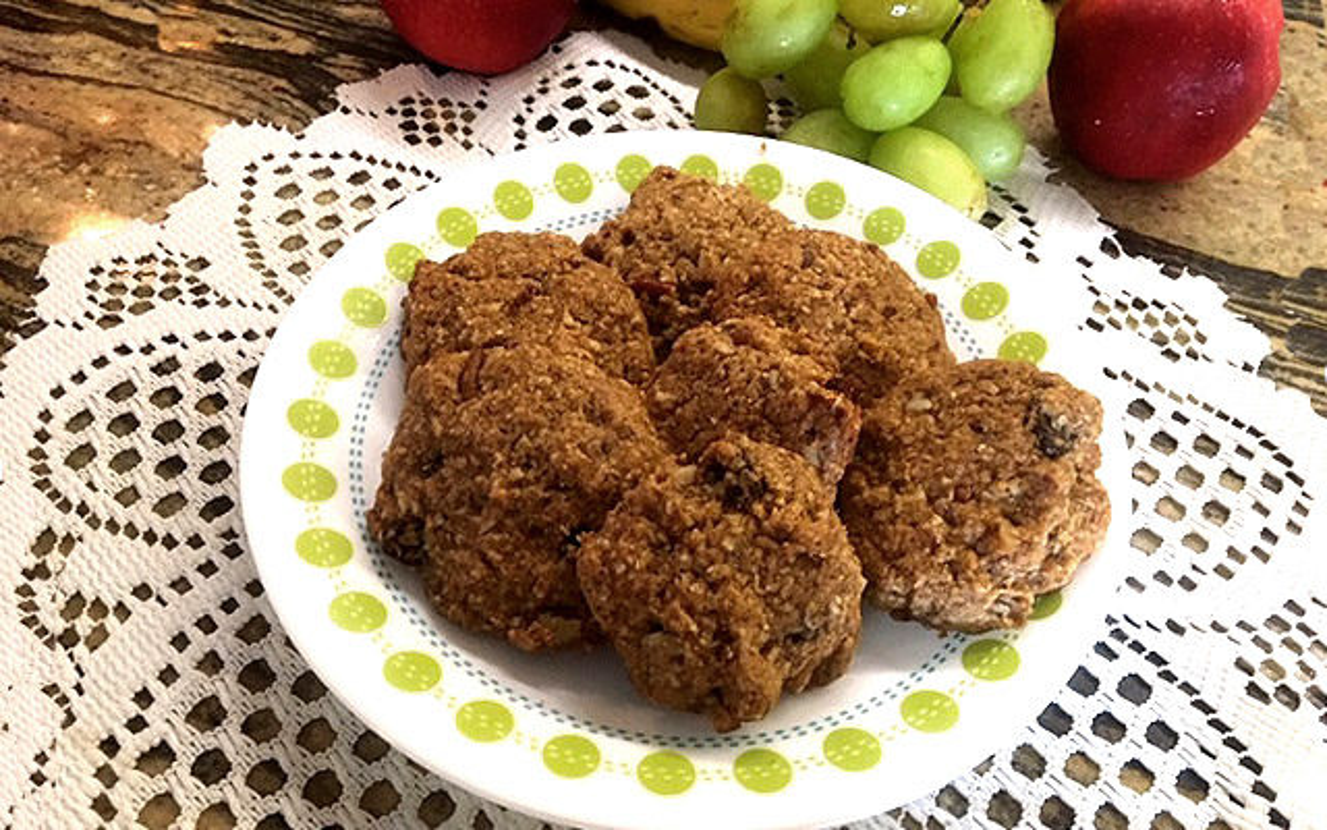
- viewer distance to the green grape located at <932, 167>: 551mm
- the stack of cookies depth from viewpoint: 437mm
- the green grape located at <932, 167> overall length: 34mm
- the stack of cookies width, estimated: 159mm
